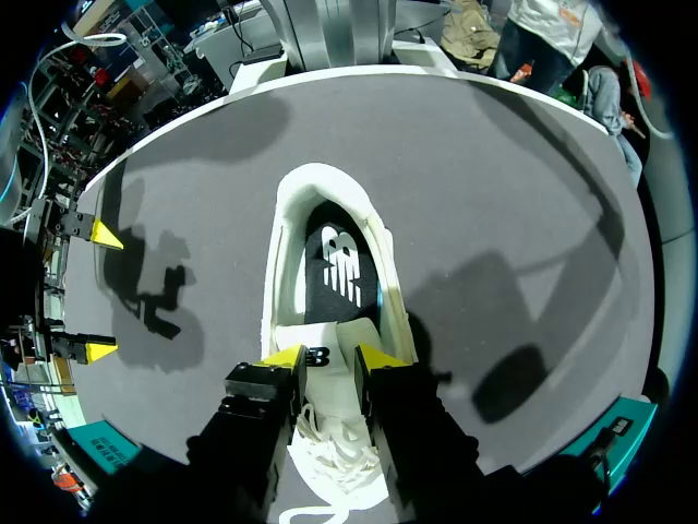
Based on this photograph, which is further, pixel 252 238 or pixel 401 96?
pixel 401 96

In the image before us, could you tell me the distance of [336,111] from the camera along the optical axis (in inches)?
10.03

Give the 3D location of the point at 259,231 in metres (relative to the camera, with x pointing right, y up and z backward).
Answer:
(-0.087, 0.031, -0.232)

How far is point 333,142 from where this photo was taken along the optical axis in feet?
0.802

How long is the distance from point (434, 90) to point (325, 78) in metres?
0.167

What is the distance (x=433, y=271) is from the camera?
0.677 feet

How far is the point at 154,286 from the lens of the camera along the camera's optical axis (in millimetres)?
236

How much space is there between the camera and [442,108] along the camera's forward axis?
24.3 centimetres

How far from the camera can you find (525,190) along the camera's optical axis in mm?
210

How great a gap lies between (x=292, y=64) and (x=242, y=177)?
2.044 ft

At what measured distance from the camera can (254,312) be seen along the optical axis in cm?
21.6

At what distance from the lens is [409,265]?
21.0 cm

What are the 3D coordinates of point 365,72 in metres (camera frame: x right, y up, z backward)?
(0.038, 0.295, -0.271)

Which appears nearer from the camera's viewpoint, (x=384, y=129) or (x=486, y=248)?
(x=486, y=248)

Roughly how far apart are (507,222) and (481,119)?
158 millimetres

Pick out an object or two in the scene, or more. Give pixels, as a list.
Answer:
- shoe (286, 251)
- dark insole (340, 269)
- white tongue (319, 377)

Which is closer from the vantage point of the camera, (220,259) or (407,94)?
(220,259)

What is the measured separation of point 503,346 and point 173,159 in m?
0.517
